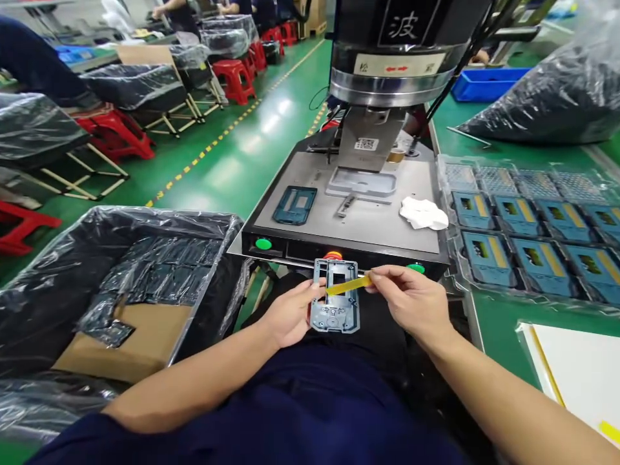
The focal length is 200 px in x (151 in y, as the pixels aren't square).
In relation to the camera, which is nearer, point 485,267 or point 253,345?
point 253,345

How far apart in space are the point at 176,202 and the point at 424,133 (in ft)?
6.41

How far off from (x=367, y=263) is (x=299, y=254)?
142 millimetres

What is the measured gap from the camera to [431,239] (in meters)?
0.41

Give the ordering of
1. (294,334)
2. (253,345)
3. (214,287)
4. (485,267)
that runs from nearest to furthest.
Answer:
(253,345), (294,334), (485,267), (214,287)

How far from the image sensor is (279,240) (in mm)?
429

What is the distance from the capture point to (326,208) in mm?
457

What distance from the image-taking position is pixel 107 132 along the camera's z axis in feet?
5.93

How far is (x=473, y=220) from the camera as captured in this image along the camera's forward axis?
451 millimetres

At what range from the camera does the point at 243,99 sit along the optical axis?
251.5cm

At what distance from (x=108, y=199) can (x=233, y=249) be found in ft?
6.20

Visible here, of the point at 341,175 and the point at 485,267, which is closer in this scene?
the point at 485,267

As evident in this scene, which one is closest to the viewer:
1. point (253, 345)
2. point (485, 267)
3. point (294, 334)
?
point (253, 345)

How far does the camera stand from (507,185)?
1.767 feet

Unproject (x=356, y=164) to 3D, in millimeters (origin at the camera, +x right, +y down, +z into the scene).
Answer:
(88, -174, 398)

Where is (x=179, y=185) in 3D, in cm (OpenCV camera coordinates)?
(-119.0, -56.4, 176.5)

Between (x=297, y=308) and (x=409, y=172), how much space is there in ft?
1.69

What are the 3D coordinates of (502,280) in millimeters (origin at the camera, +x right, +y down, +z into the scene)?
(326, 108, 366)

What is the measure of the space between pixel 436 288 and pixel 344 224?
0.739 ft

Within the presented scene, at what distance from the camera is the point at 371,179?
0.49 m

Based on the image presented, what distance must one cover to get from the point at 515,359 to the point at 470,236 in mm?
262

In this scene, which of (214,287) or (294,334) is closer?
(294,334)

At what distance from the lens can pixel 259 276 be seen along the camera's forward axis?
3.441 ft
